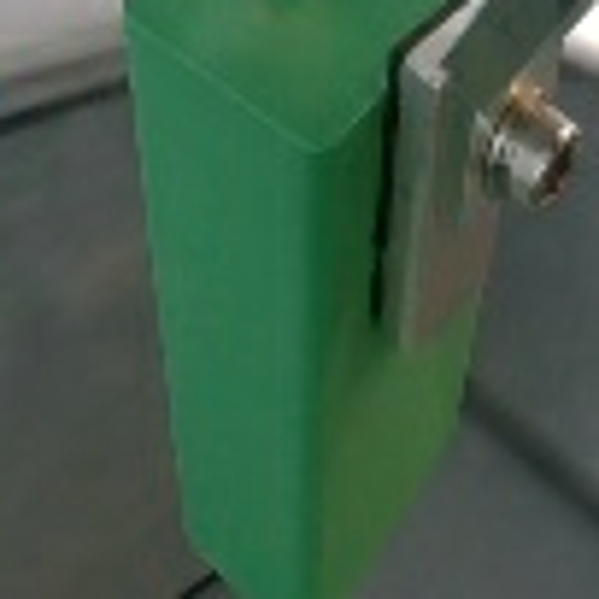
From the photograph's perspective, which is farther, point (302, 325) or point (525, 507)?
point (525, 507)

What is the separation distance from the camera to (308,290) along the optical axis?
12.4 centimetres

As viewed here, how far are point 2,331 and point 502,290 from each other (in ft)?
1.16

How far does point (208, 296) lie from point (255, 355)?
0.033 ft

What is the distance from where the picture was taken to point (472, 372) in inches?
25.70

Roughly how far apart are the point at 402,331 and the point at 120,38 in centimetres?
99.8

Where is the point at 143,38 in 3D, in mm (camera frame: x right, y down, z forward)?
(-21, -26, 125)

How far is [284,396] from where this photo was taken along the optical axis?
0.14m

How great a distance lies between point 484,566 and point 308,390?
443 millimetres

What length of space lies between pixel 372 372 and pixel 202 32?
4.9 cm

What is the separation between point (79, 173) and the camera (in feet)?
1.65

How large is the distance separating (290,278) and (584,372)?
0.53 metres

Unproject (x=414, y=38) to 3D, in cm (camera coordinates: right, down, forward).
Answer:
(1.5, -2.6, 12.5)

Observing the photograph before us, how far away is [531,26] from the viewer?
11.5cm

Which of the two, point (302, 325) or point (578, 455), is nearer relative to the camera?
point (302, 325)

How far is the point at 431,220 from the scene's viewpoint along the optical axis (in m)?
0.12

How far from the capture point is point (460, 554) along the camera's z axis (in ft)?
1.81

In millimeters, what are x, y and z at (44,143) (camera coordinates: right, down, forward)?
(-135, -61, 495)

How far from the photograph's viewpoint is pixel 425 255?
0.411ft

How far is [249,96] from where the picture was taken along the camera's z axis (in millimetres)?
117
